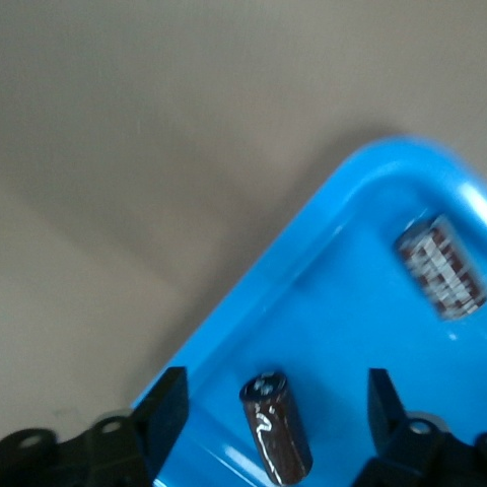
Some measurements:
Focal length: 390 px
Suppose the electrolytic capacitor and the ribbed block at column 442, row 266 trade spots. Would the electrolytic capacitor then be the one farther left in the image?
No.
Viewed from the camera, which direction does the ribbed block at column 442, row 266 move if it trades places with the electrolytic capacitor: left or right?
Left.
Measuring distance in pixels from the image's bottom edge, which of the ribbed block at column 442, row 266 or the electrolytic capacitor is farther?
The ribbed block.
